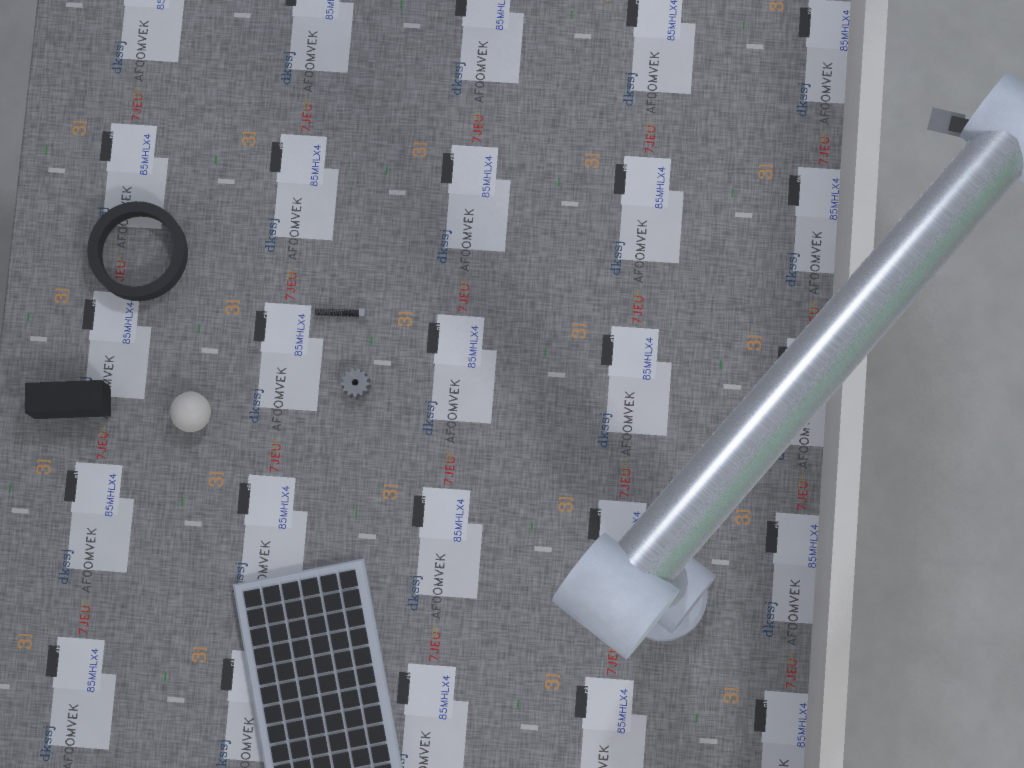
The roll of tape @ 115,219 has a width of 0.10 m.
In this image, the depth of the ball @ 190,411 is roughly 2.65 m.
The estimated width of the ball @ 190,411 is 0.04 m.
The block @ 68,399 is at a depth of 2.65 m.
